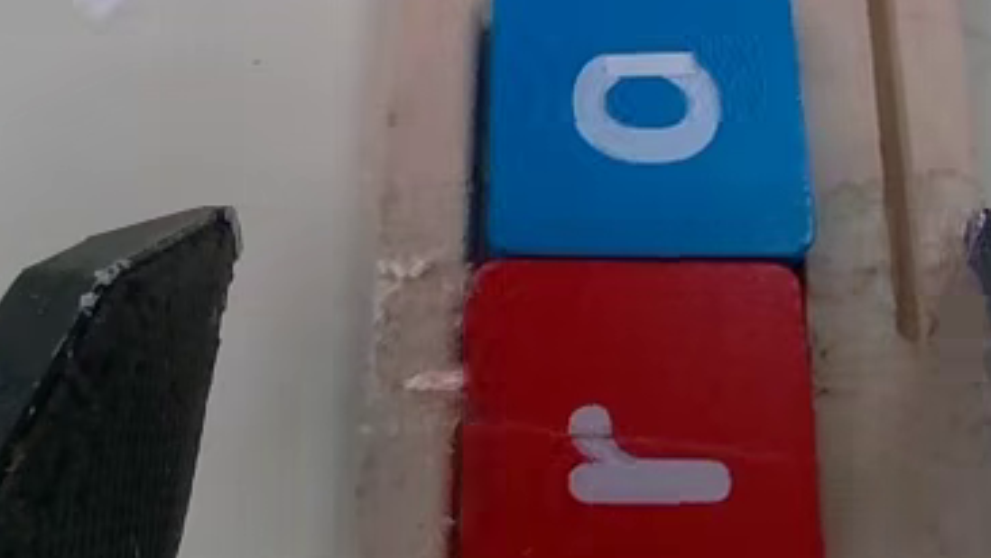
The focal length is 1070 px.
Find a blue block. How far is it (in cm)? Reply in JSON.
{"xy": [648, 136], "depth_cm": 10.2}
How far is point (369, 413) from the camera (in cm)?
9.6
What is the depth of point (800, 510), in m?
0.090
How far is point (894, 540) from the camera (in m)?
0.093
